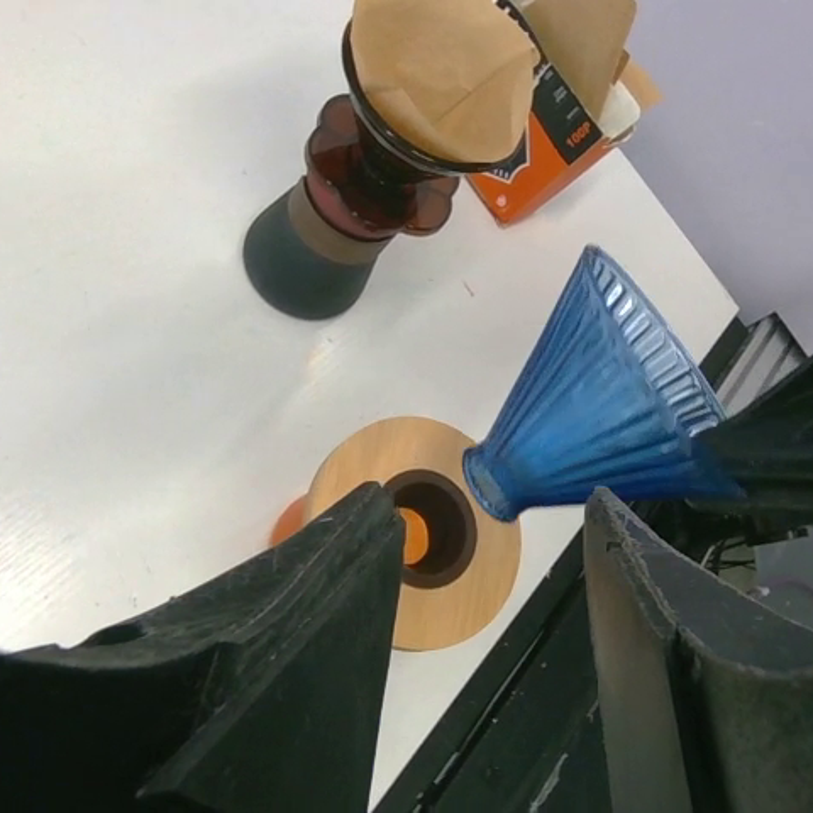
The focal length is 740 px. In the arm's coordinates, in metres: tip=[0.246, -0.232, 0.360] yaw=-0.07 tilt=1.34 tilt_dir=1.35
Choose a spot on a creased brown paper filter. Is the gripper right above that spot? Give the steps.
Creased brown paper filter: at (437, 68)
Going straight down, the gripper lands at: (177, 640)
Error right in the picture ≈ 0.039 m
Error up in the picture ≈ 0.263 m
Picture right, in the arm's axes = (cos(yaw), sin(yaw)) = (cos(-0.07), sin(-0.07)) = (0.998, -0.070)
Picture up, in the arm's axes = (-sin(yaw), cos(yaw)) = (0.070, 0.998)
Move = error right × picture right + error up × picture up = 0.039 × (0.998, -0.070) + 0.263 × (0.070, 0.998) = (0.057, 0.260) m
Goal = tip + move = (0.246, -0.232) + (0.057, 0.260) = (0.303, 0.028) m
Distance to move = √(0.057² + 0.260²) = 0.266 m
Lined up (within 0.02 m)? 0.266 ≥ 0.02, so no
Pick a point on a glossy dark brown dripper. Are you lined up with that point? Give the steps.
Glossy dark brown dripper: at (370, 170)
Going straight down, the gripper lands at: (177, 640)
Error right in the picture ≈ 0.034 m
Error up in the picture ≈ 0.250 m
Picture right, in the arm's axes = (cos(yaw), sin(yaw)) = (cos(-0.07), sin(-0.07)) = (0.998, -0.070)
Picture up, in the arm's axes = (-sin(yaw), cos(yaw)) = (0.070, 0.998)
Move = error right × picture right + error up × picture up = 0.034 × (0.998, -0.070) + 0.250 × (0.070, 0.998) = (0.051, 0.247) m
Goal = tip + move = (0.246, -0.232) + (0.051, 0.247) = (0.297, 0.015) m
Distance to move = √(0.051² + 0.247²) = 0.252 m
Lined up (within 0.02 m)? 0.252 ≥ 0.02, so no
